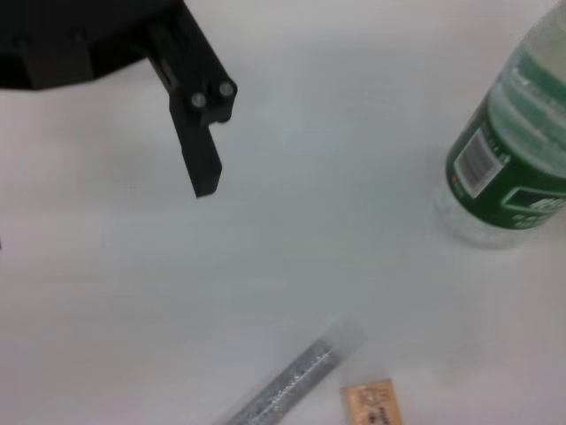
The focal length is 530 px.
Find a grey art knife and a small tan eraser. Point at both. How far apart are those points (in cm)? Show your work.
Grey art knife: at (295, 381), depth ≈ 23.9 cm
Small tan eraser: at (372, 405), depth ≈ 24.0 cm
Offset across the image ≈ 3.6 cm
Depth offset = 24.0 - 23.9 = 0.1 cm
Straight-line distance = √(offset across the image² + depth offset²) = √(3.6² + 0.1²) = 3.6 cm
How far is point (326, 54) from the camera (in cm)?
33.1
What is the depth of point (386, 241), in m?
0.278
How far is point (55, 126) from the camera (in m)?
0.294
